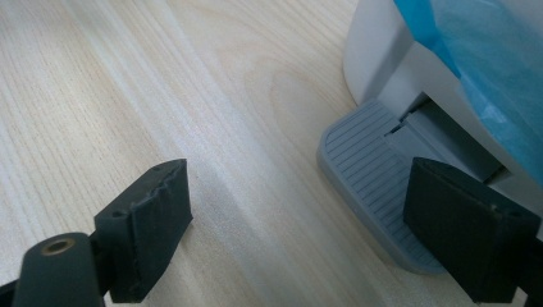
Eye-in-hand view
So how far away from us is the spot at pixel column 106, row 23 in this picture (m)? A rough figure will do.
Approx. 0.15 metres.
So how far away from us is the spot at pixel column 401, row 271 in this picture (m)? A rough figure will do.
Approx. 0.11 metres.
So how far away from us is the spot at pixel column 462, row 247 in this picture (m)? A rough figure will do.
Approx. 0.07 metres.
So how far away from us is the spot at pixel column 136, row 243 in this picture (m)? A rough figure will do.
Approx. 0.06 metres.
